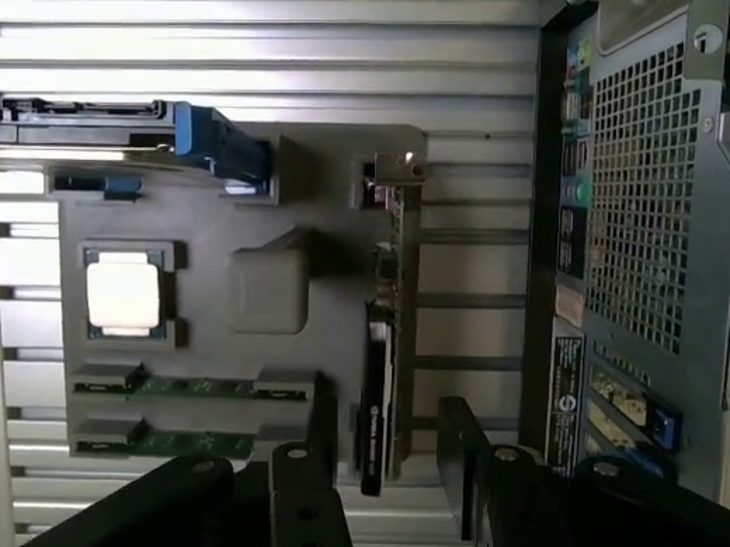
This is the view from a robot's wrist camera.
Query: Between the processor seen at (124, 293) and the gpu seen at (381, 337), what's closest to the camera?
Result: The gpu is the nearer one.
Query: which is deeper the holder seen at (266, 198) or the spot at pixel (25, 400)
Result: I think the spot at pixel (25, 400).
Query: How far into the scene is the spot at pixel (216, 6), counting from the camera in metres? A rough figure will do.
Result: Depth: 0.32m.
